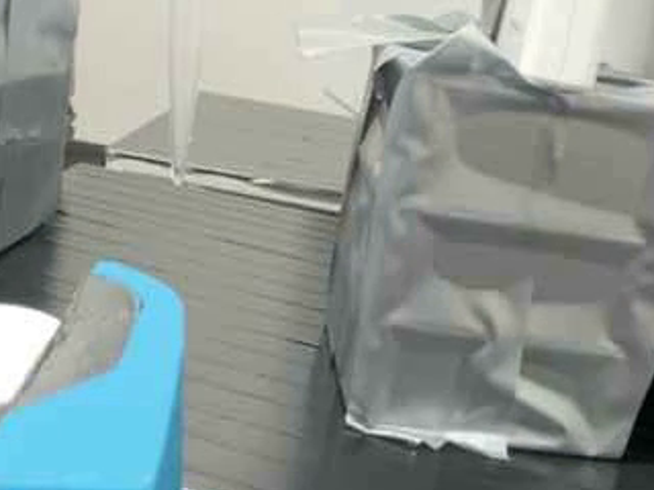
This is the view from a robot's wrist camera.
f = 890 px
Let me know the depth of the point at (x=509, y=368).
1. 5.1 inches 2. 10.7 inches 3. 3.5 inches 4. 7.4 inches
2.
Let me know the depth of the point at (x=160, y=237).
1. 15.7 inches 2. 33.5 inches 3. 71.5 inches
1.
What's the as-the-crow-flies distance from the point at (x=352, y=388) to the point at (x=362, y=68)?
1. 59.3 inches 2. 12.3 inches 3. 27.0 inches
2.
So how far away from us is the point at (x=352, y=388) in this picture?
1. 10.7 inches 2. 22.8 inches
1.
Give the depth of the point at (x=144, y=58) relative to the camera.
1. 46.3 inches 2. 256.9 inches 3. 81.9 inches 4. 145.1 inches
1.
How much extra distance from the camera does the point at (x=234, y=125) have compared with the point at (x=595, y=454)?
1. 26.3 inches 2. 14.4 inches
2.
